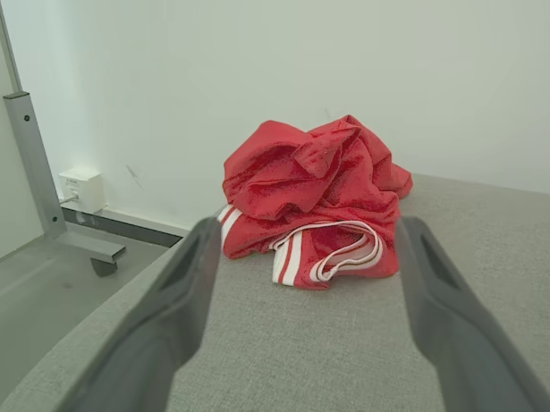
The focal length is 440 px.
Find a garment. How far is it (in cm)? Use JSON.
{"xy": [312, 200], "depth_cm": 33.5}
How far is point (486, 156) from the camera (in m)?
0.658
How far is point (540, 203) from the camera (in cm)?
45.6
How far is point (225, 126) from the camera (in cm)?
81.5
